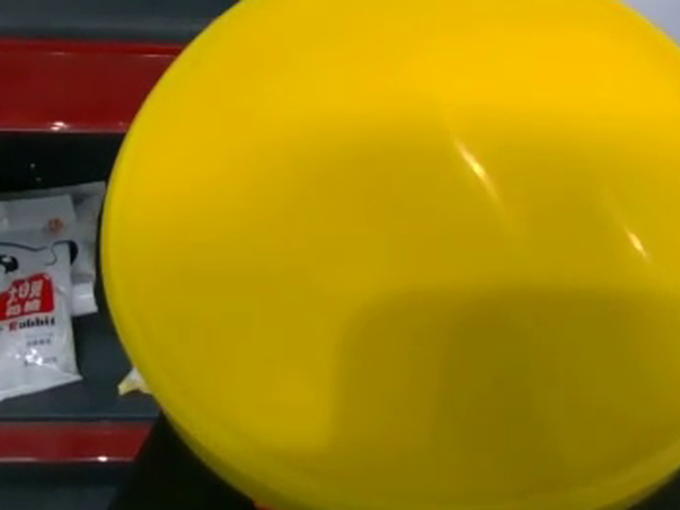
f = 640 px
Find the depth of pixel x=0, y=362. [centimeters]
60.8 cm

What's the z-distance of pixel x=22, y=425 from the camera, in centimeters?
59.7 cm

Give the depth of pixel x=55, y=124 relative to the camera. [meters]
0.291 m

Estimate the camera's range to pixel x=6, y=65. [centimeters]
28.2 cm

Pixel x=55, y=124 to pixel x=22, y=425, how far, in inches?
16.3 in

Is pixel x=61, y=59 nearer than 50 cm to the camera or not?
yes

